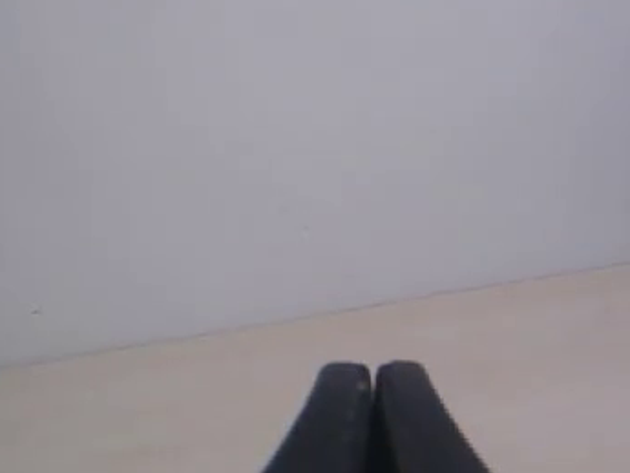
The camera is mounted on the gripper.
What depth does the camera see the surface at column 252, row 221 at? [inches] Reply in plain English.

The distance between the lens and the surface at column 252, row 221 is 26.3 inches.

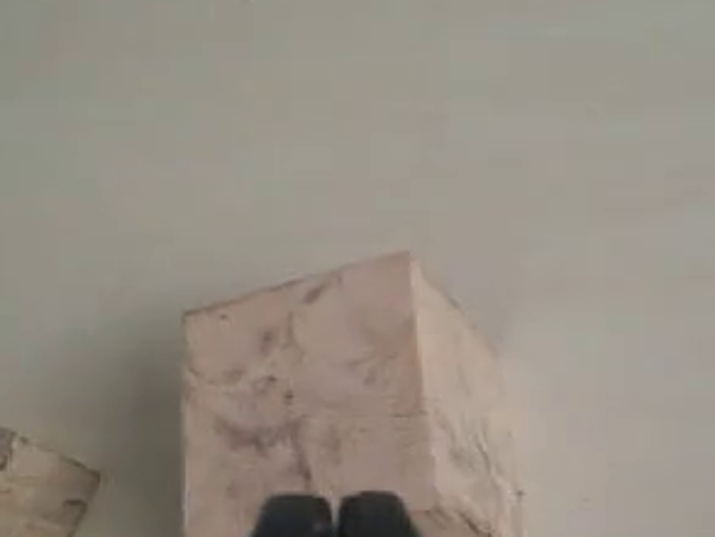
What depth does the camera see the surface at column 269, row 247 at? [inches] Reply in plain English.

The distance between the lens and the surface at column 269, row 247 is 18.7 inches.

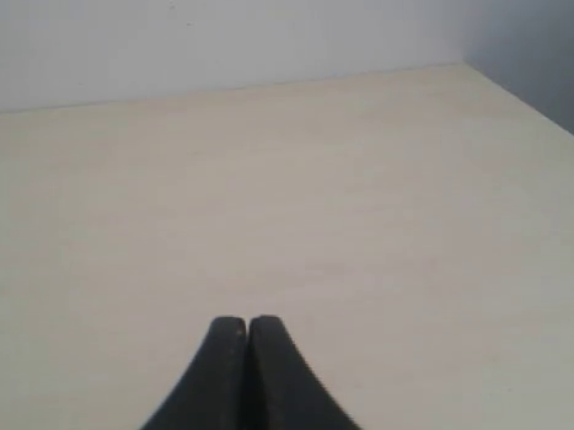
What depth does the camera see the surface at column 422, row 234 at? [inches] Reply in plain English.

The distance between the lens and the surface at column 422, row 234 is 17.9 inches.

